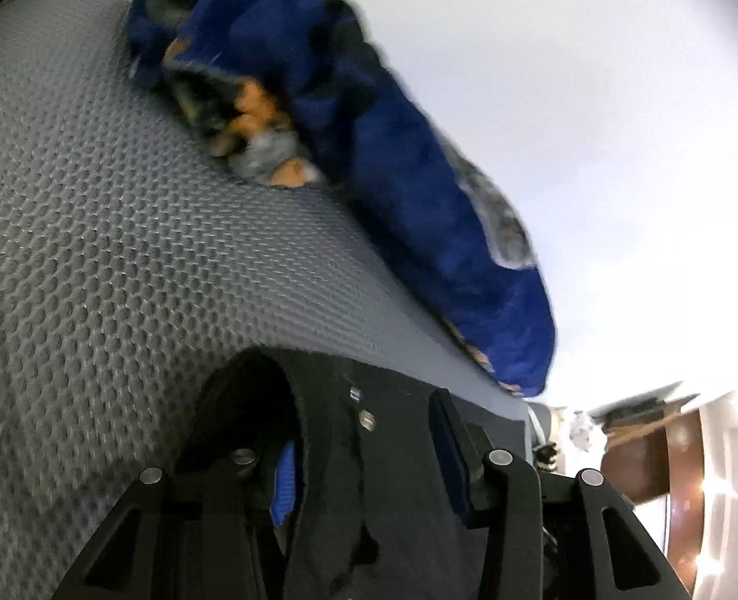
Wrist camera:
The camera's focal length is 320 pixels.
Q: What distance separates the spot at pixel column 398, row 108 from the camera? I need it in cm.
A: 11.7
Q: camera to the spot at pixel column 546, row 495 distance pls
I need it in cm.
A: 6.0
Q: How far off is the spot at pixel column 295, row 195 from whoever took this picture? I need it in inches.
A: 5.5
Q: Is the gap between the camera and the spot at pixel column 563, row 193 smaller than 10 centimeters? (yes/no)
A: no
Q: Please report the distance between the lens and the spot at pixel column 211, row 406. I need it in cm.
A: 8.2
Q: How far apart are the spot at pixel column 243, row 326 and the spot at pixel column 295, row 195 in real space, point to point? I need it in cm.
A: 7.0
